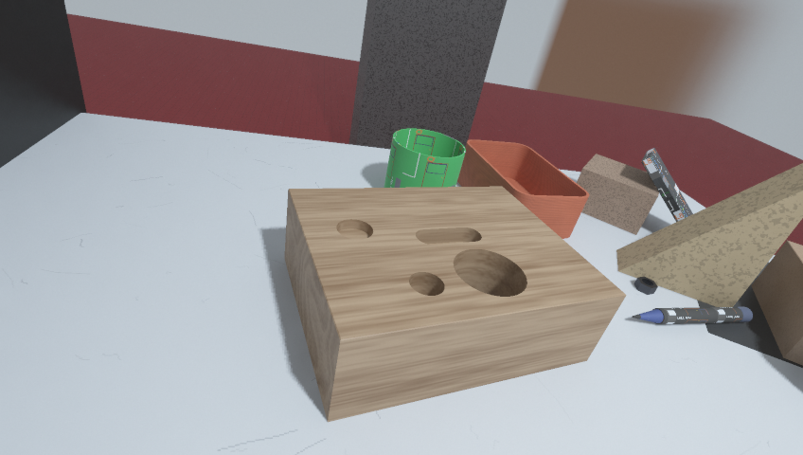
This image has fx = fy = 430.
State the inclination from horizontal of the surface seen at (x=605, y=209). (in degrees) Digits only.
90
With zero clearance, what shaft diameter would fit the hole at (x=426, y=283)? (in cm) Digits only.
2
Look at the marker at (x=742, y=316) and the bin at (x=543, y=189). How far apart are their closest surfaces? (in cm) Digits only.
12
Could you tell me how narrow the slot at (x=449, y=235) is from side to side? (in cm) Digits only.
2
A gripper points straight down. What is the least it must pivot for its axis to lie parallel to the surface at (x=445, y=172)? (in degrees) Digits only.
0
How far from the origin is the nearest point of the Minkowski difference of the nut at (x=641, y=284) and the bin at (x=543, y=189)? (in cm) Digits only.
8
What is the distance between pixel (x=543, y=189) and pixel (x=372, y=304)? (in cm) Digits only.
36
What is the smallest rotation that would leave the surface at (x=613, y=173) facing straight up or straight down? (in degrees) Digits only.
1
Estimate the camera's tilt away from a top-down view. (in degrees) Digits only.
59
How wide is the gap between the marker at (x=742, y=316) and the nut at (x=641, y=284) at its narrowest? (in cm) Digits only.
3
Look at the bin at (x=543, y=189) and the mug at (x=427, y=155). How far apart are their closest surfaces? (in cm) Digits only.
3
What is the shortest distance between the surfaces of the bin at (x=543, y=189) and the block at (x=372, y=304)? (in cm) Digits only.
4
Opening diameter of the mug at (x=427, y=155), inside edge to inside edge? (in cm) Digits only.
7
